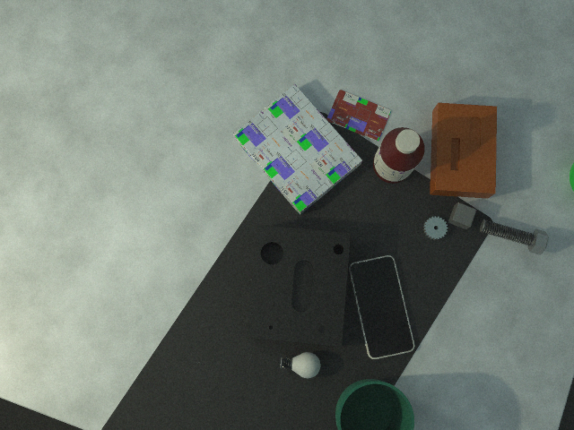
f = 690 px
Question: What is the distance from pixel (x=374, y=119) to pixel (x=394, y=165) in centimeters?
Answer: 13.5

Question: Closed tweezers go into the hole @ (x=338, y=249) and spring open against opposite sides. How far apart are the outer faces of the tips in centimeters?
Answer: 1.5

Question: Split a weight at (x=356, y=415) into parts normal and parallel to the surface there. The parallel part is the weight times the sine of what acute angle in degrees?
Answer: 0

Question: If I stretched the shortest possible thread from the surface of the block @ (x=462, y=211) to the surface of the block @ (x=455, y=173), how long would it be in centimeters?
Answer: 1.4

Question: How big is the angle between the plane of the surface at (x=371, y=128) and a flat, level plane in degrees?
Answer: 0

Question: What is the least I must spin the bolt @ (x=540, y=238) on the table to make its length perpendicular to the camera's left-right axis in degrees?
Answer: 74

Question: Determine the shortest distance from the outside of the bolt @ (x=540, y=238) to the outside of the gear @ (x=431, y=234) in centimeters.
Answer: 4.7

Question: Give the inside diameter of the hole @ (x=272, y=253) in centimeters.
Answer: 3.2

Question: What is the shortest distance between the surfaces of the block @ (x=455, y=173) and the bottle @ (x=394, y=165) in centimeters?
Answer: 2.8

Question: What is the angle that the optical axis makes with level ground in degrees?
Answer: 81

